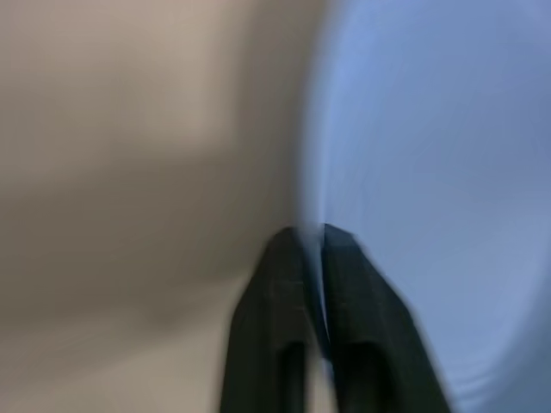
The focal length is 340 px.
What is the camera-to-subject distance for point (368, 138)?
3.88 inches

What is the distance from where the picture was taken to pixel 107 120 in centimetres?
8.1

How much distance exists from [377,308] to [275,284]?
2.1 centimetres

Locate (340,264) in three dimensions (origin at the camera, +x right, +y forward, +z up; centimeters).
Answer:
(1.4, 7.5, -1.2)

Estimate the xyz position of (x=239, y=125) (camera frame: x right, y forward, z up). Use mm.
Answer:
(-10, 93, 23)

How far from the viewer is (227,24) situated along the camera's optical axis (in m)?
0.090

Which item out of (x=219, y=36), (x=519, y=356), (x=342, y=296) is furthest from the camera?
(x=519, y=356)

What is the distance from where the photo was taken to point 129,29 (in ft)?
0.267

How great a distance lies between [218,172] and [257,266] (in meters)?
0.031

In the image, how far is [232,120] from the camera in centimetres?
9.2

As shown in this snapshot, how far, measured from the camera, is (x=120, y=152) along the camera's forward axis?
0.083m

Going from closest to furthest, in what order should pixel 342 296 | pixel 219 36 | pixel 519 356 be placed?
pixel 342 296, pixel 219 36, pixel 519 356

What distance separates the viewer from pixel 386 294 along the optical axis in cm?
7.0

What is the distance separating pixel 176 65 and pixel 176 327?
0.068 metres

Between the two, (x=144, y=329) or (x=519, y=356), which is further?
(x=519, y=356)

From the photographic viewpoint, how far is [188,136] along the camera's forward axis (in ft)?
0.291

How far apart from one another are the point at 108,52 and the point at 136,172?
1.15 inches

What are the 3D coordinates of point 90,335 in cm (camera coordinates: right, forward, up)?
(-4.7, 8.6, -3.2)

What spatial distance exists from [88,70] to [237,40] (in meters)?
0.038

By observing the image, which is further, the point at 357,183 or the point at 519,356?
the point at 519,356

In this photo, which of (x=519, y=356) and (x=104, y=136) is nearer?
(x=104, y=136)

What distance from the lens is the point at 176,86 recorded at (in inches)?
3.41
